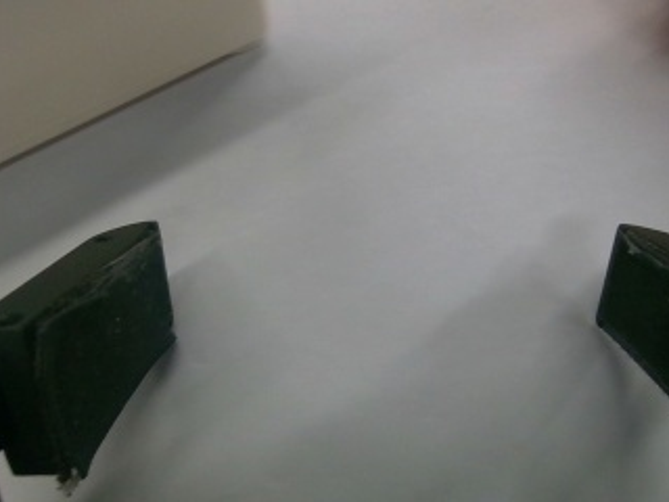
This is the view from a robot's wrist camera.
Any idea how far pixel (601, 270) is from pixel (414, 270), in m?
0.044 m
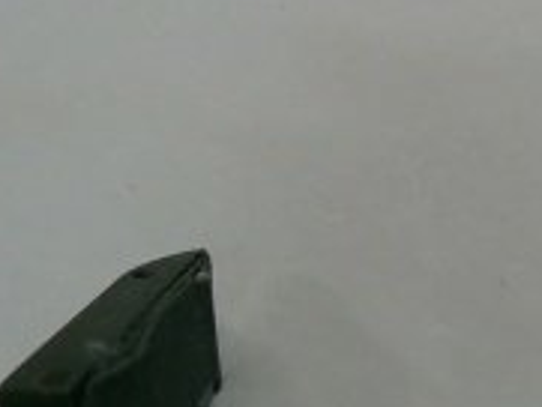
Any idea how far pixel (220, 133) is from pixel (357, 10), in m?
0.044 m
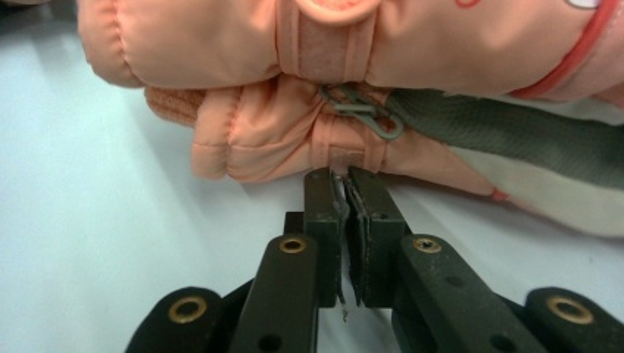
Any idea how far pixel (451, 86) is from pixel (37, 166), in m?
0.179 m
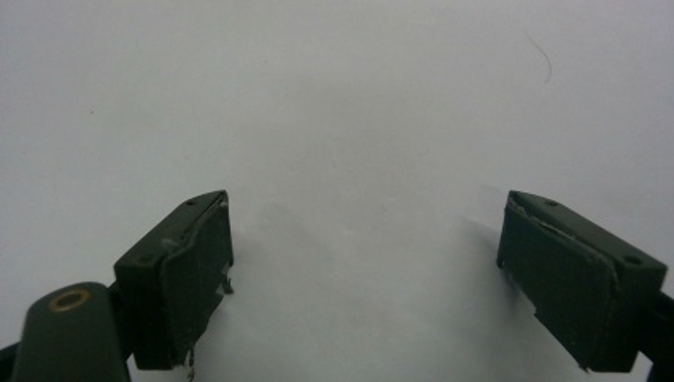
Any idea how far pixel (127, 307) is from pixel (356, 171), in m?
0.081 m
